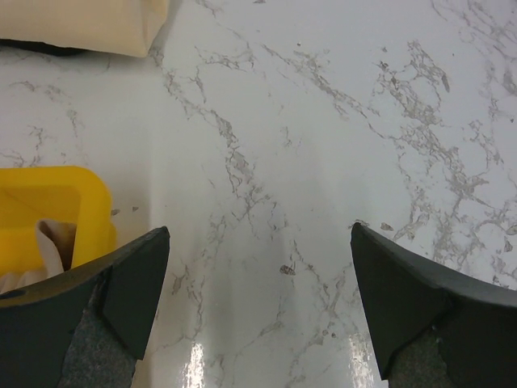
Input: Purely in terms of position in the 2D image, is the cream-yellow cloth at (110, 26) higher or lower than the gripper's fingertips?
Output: higher
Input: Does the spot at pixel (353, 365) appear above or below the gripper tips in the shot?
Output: below
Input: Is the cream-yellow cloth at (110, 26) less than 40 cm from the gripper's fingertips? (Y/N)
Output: Y
